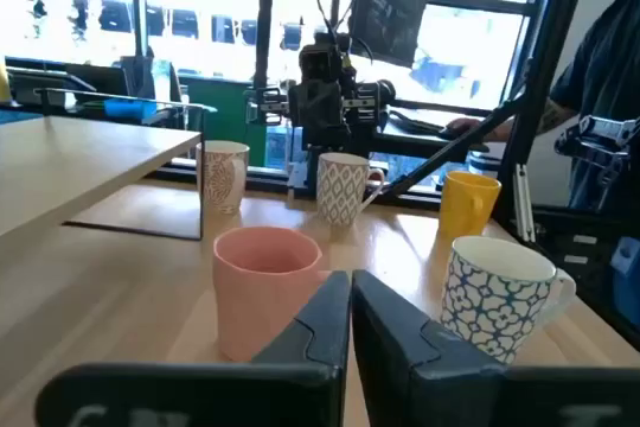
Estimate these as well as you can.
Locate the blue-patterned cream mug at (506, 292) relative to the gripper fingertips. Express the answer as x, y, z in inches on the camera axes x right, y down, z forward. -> (5.8, 1.6, 7.8)
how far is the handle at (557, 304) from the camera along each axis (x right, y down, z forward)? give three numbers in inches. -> (7.6, 2.7, 11.8)
